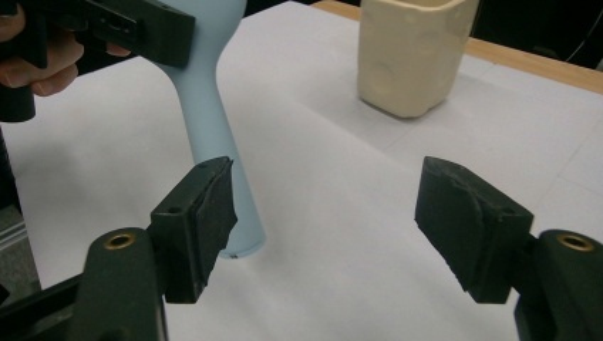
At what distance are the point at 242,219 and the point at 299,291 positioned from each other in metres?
0.078

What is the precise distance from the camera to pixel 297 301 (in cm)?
19.4

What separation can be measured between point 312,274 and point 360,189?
0.083m

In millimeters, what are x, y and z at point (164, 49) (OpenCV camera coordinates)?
(-59, -52, 132)

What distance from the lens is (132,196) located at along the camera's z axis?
0.869ft

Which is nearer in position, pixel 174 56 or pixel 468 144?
pixel 174 56

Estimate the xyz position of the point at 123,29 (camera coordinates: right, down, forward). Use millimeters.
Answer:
(-73, -58, 126)

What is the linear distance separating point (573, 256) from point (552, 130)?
11.77 inches

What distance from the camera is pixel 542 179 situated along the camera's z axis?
248mm

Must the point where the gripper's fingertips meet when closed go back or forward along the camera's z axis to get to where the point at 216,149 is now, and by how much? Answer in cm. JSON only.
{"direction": "forward", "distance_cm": 4.9}

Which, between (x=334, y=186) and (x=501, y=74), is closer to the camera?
(x=334, y=186)

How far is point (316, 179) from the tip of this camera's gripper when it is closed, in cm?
15.2

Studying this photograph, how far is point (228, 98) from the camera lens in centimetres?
36.2

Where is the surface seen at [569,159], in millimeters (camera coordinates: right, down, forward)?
(228, -9, 260)

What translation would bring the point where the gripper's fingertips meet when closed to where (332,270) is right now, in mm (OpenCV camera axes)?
(12, 61, 95)

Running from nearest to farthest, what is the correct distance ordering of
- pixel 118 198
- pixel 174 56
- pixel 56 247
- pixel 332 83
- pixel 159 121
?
1. pixel 174 56
2. pixel 56 247
3. pixel 118 198
4. pixel 159 121
5. pixel 332 83

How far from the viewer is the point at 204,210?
0.075 meters

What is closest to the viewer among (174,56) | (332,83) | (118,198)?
(174,56)

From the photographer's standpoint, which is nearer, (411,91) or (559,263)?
(559,263)

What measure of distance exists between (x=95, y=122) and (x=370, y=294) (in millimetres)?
340

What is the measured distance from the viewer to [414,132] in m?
0.298

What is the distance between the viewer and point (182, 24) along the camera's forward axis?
133 millimetres

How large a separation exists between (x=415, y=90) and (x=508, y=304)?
7.22 inches

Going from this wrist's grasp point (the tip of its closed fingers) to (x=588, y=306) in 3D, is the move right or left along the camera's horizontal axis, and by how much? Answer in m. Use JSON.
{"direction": "right", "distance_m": 0.036}

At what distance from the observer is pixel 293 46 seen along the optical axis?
1.460 feet

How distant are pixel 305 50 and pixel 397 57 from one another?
0.642 feet

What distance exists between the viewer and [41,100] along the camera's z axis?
0.387 m
